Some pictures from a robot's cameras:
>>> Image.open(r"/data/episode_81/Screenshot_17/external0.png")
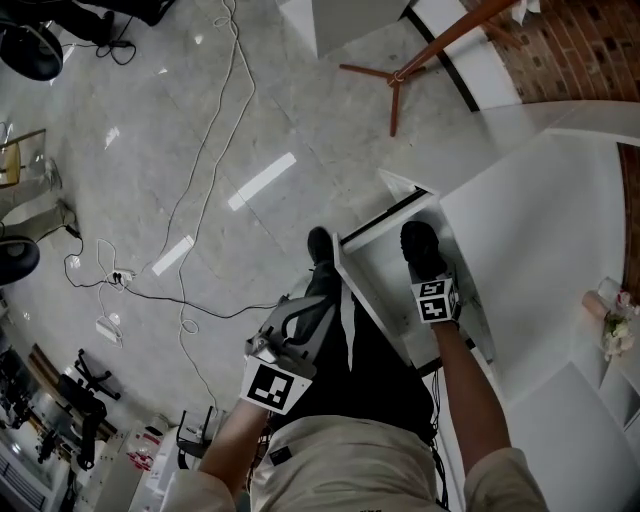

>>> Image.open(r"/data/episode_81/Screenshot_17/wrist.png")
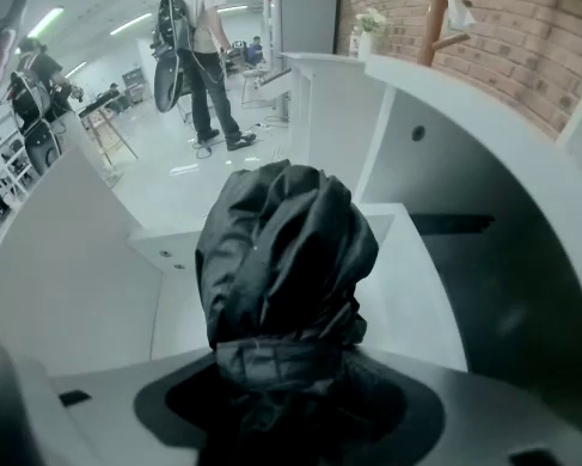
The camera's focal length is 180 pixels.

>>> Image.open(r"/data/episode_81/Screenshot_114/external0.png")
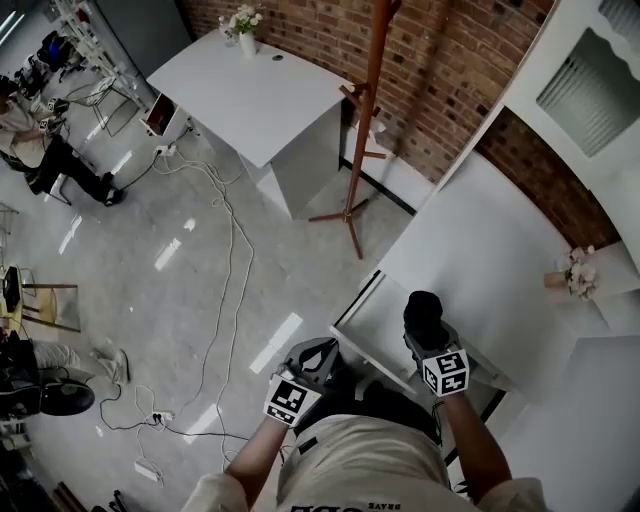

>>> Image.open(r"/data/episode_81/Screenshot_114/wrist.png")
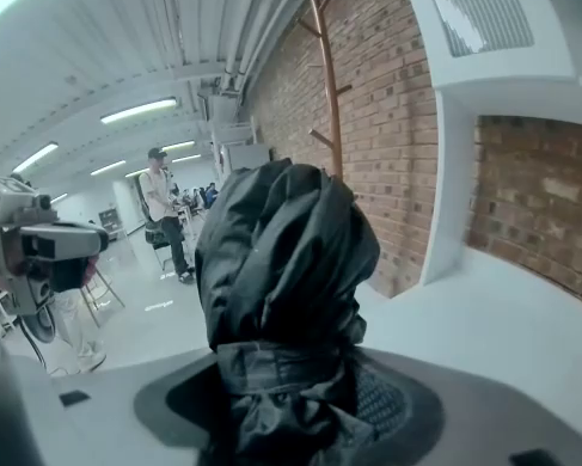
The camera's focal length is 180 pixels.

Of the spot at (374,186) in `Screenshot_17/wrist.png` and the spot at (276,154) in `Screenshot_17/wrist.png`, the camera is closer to the spot at (374,186) in `Screenshot_17/wrist.png`.
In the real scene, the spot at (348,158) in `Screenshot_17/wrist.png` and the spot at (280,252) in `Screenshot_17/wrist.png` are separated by 82.9 centimetres, point to point.
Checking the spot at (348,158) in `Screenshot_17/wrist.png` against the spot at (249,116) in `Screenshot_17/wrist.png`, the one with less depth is the spot at (348,158) in `Screenshot_17/wrist.png`.
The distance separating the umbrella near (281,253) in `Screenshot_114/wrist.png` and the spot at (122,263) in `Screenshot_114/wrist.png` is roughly 456.9 centimetres.
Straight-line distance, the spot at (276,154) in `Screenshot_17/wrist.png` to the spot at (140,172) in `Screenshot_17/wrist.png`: 134.6 centimetres.
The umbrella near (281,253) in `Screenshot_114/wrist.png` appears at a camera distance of 7.5 centimetres.
